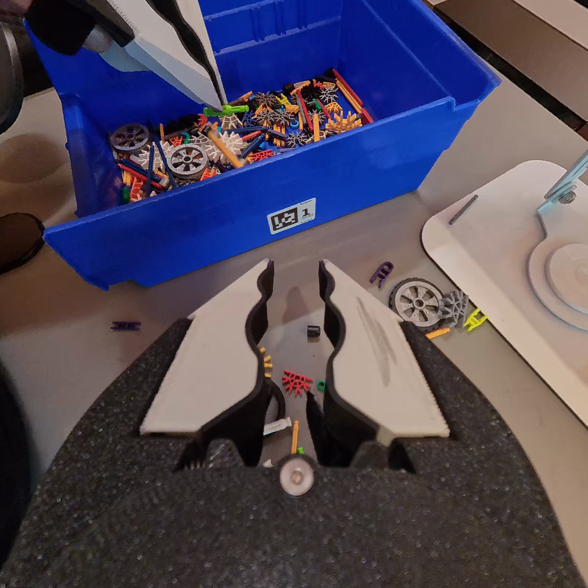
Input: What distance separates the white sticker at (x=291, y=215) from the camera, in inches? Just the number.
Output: 9.0
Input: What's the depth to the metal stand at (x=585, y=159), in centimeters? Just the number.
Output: 19.4
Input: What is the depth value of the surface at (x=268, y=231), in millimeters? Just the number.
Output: 240
